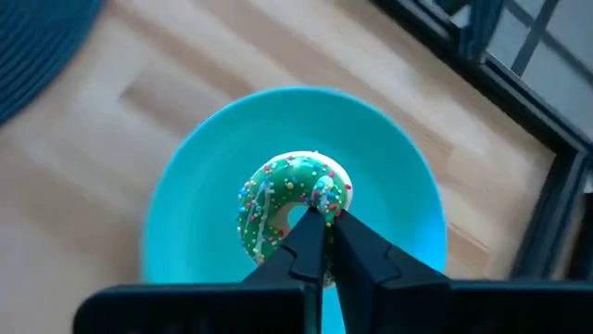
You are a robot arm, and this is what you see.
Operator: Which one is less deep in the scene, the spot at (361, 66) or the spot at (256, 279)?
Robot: the spot at (256, 279)
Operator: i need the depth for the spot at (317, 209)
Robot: 103 mm
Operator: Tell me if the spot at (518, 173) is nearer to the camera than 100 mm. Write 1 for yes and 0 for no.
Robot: 0
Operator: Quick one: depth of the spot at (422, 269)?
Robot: 63 mm
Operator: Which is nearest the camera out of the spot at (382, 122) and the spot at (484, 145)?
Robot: the spot at (382, 122)
